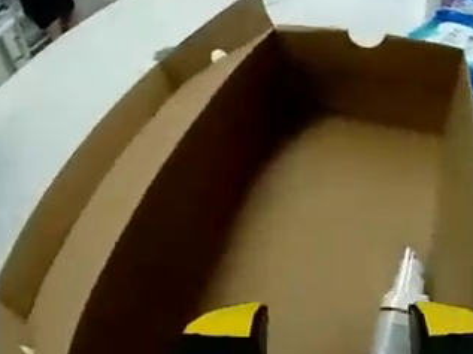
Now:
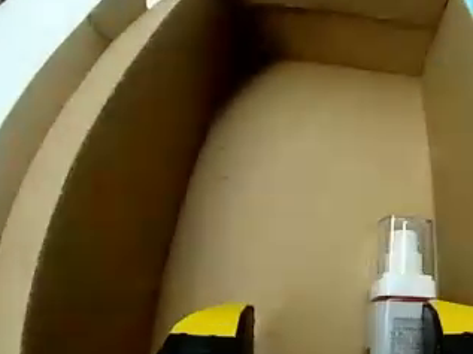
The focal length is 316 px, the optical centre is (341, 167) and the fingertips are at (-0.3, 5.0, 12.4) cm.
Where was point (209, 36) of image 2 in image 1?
[262, 94]
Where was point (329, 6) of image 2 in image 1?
[359, 70]
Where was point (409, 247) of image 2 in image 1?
[414, 272]
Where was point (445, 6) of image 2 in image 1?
[456, 73]
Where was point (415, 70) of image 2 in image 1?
[436, 127]
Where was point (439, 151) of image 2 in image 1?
[448, 199]
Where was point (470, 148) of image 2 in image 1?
[467, 199]
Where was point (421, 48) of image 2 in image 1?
[440, 109]
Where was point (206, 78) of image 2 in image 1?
[259, 128]
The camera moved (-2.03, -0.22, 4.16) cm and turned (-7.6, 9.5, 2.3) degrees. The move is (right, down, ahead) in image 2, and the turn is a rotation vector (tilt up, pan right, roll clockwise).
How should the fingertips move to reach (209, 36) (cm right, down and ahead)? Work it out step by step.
Match in image 1: (262, 94)
Lens distortion: too large to triangulate
Depth by eye: about 17.3 cm
Right of the camera: about -8.2 cm
Down from the camera: about -8.2 cm
Offset = (right, down, depth) - fingertips = (-8.2, -8.2, 17.3) - (-0.3, 5.0, 12.4) = (-7.9, -13.2, 4.9) cm
Between the fingers? no
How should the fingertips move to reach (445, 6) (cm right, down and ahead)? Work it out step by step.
Match in image 1: (456, 73)
Lens distortion: too large to triangulate
Depth by eye: about 18.0 cm
Right of the camera: about 6.8 cm
Down from the camera: about -10.6 cm
Offset = (right, down, depth) - fingertips = (6.8, -10.6, 18.0) - (-0.3, 5.0, 12.4) = (7.1, -15.6, 5.6) cm
Between the fingers? no
